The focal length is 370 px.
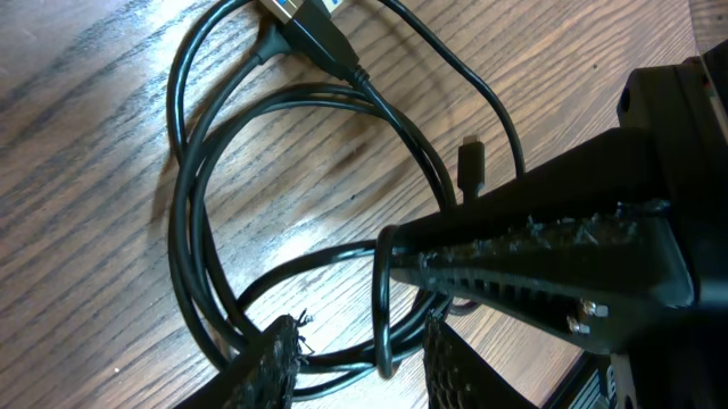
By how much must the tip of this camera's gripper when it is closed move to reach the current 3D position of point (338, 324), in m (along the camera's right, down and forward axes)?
(-0.014, 0.032, 0.110)

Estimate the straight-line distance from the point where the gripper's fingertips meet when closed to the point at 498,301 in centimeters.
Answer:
5.3

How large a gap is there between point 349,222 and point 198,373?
3.88 inches

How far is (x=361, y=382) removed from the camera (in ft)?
0.75

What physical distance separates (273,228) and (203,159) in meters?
0.04

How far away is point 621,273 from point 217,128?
0.14 meters

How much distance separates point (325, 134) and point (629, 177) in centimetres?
11.8

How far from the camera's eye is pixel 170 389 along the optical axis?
0.16 metres

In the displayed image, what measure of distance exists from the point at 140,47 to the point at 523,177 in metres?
0.13

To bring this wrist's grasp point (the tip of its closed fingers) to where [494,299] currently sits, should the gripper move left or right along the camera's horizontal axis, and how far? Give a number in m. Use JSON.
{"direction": "right", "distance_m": 0.044}

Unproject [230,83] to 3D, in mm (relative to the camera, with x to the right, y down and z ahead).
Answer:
(-50, -46, 137)

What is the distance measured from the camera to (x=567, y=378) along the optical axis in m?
0.42

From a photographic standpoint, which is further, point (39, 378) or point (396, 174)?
point (396, 174)

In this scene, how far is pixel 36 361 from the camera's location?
13.0 cm

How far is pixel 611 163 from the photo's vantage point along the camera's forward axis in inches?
3.76

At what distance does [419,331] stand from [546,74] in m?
0.21

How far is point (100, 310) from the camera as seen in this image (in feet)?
0.45

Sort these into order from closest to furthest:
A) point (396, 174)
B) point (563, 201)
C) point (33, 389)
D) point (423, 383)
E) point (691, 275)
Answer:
1. point (691, 275)
2. point (563, 201)
3. point (33, 389)
4. point (396, 174)
5. point (423, 383)

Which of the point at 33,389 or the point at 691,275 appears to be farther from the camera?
the point at 33,389

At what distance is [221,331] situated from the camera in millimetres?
123

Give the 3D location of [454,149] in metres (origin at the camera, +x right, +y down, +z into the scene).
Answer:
(0.053, -0.033, 0.219)

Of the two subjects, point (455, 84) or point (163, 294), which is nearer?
point (163, 294)

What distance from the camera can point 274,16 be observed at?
14.3 centimetres

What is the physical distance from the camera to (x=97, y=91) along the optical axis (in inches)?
4.70

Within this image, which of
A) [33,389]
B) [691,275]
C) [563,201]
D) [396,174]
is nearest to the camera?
[691,275]

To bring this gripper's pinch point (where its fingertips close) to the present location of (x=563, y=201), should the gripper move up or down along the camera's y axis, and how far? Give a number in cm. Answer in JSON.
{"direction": "up", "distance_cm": 3.5}

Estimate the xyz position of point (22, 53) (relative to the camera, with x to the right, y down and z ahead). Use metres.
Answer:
(-0.101, -0.045, 0.108)
